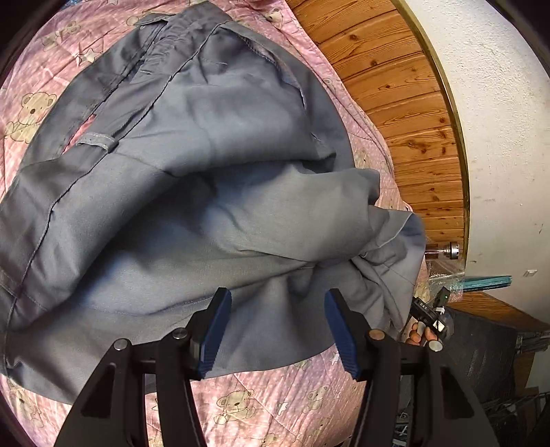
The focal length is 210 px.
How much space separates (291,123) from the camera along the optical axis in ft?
0.510

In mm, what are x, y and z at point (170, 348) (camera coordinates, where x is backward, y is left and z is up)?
(-66, 41, -43)

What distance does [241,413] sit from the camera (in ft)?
0.626

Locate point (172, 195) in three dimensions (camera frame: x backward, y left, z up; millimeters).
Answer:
(-144, 78, 30)

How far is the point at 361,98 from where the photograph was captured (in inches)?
13.75

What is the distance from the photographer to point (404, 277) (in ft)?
1.092

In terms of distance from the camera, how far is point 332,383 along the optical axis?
1.029ft

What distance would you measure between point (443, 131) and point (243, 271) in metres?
0.494

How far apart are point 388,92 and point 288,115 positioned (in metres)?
0.322

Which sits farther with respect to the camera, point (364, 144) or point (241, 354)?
point (364, 144)

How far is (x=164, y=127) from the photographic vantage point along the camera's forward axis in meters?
0.112

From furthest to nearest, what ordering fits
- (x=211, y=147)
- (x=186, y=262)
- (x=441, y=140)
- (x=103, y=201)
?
(x=441, y=140)
(x=186, y=262)
(x=211, y=147)
(x=103, y=201)

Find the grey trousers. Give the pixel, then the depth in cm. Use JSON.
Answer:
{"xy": [206, 179], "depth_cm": 15.8}

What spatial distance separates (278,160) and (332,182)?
5.5cm

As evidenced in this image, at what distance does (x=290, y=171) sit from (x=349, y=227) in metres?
0.075

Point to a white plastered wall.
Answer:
(508, 137)

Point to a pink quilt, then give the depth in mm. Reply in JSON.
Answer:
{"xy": [275, 402], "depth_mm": 225}

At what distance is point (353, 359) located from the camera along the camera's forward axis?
0.229 feet

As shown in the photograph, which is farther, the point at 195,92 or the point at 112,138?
the point at 195,92

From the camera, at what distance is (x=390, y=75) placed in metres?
0.268
